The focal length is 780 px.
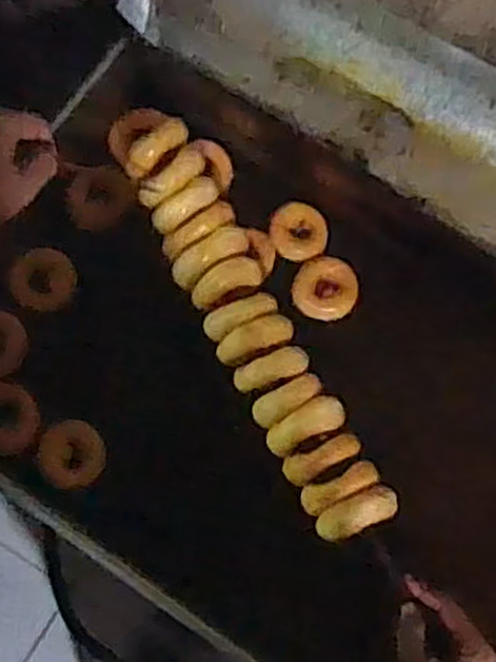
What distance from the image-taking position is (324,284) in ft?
2.898

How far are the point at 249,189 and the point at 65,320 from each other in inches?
10.38

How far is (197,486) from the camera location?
0.904m

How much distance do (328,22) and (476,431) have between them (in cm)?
45.1

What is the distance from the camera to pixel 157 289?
906 mm

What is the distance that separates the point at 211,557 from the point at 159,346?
9.91 inches

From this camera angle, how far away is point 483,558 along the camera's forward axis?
851mm

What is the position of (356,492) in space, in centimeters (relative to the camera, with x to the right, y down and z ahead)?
(9.5, 14.5, 70.0)

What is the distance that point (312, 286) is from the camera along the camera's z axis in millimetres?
879

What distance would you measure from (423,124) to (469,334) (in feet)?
0.732

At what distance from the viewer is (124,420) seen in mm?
896

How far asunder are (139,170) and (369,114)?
0.781ft

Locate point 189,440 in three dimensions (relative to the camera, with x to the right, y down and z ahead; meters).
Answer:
(-0.070, 0.129, 0.904)

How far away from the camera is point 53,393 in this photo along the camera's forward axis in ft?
2.871

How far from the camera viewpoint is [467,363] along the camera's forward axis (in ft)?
2.837

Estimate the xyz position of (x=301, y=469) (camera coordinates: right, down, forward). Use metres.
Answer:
(0.048, 0.129, 0.720)

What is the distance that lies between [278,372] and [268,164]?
0.288 m

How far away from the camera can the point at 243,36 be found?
825mm
